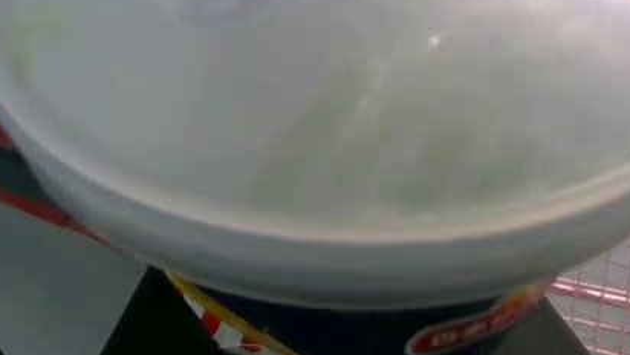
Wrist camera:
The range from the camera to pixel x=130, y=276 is 1.200 meters.
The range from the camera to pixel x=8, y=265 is 1.278 meters.
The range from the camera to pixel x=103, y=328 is 1.149 meters.
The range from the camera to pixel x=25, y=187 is 1.299 meters.
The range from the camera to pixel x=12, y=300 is 1.234 meters.
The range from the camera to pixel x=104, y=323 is 1.155 meters.
